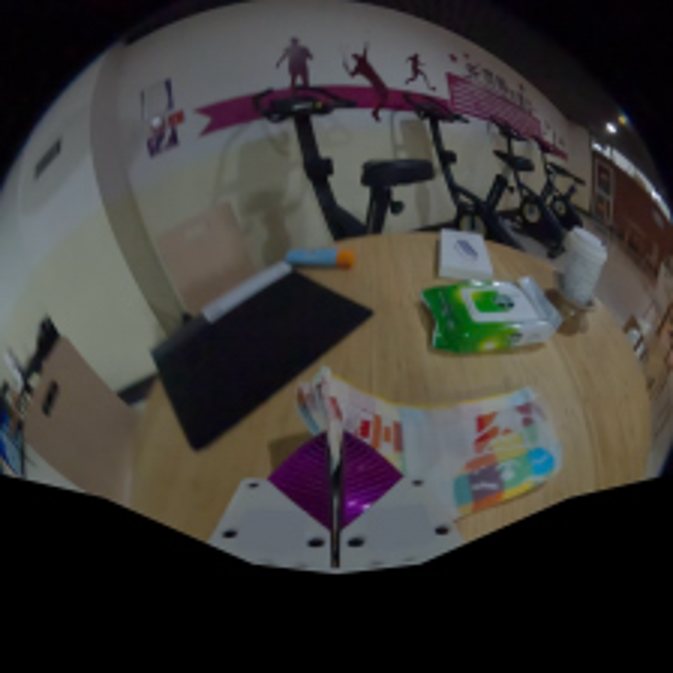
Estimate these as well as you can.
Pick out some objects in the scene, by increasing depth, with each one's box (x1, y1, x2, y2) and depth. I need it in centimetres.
1. green wet wipes pack: [421, 276, 562, 352]; 32.6 cm
2. black folder: [153, 270, 373, 451]; 34.3 cm
3. white box: [439, 228, 493, 279]; 46.8 cm
4. blue and orange tube: [285, 249, 355, 267]; 54.9 cm
5. brown chair: [156, 204, 255, 315]; 105.5 cm
6. black exercise bike: [252, 87, 433, 240]; 120.2 cm
7. black exercise bike: [403, 93, 523, 249]; 162.9 cm
8. black exercise bike: [490, 117, 565, 258]; 211.8 cm

